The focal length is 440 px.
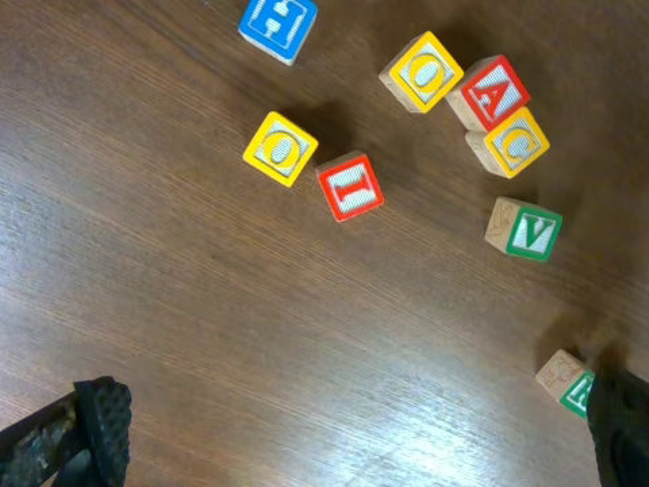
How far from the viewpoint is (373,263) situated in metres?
0.29

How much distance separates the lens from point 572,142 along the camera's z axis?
0.901ft

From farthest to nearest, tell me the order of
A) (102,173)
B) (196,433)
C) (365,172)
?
(196,433) > (102,173) > (365,172)

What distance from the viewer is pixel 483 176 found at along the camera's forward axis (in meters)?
0.28

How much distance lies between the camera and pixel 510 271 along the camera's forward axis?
298 millimetres

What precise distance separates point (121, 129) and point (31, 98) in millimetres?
49

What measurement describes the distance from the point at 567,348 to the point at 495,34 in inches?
8.95

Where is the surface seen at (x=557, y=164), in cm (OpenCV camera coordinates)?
(15.2, -5.2, 27.8)

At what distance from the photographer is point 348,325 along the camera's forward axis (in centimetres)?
30.2

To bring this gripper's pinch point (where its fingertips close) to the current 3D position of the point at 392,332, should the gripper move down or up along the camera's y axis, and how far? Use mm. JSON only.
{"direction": "down", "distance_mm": 28}

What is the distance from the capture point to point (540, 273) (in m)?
0.30

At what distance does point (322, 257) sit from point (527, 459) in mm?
242

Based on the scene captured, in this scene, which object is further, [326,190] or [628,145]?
[628,145]

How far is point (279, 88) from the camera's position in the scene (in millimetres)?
256

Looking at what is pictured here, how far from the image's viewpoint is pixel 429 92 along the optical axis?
232mm

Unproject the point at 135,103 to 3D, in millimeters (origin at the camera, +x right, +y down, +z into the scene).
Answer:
(-107, -80, 254)

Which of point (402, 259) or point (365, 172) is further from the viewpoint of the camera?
point (402, 259)

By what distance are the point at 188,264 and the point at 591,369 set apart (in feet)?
1.00

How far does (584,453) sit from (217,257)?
0.23 metres

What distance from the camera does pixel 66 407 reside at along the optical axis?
0.08 meters

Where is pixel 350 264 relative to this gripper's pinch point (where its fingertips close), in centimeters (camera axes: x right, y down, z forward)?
(1.4, -2.0, 19.5)

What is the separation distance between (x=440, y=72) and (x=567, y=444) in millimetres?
310

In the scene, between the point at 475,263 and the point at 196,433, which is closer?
the point at 475,263

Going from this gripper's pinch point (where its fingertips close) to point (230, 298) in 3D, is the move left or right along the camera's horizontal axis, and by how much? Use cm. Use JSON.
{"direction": "left", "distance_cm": 6.5}

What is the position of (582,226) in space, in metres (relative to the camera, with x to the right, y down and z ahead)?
(0.177, -0.012, 0.292)

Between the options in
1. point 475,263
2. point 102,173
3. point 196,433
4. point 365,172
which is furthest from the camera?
point 196,433

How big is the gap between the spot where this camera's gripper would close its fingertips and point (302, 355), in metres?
0.22
